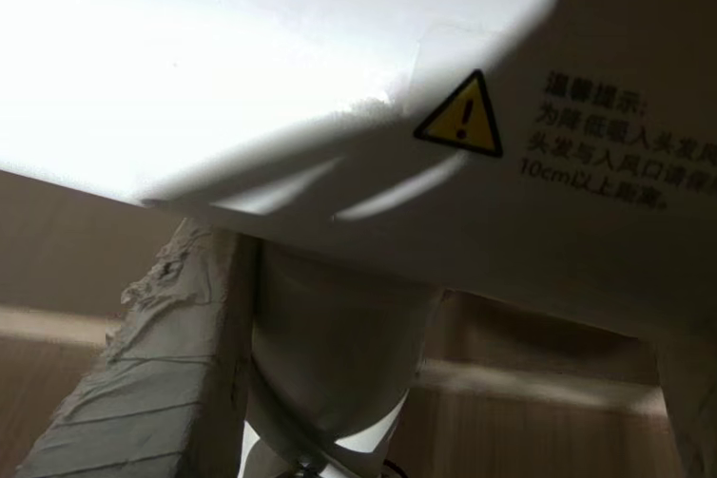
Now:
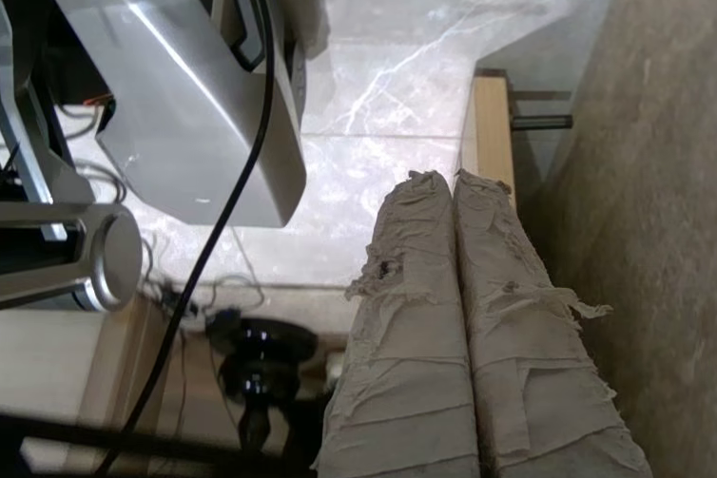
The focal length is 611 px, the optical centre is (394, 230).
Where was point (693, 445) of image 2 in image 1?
out of view
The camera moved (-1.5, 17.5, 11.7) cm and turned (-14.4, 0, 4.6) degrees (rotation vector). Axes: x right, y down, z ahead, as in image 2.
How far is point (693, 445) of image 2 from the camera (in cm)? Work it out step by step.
Same point in image 1: out of view, so can't triangulate
Estimated depth ≈ 48.1 cm
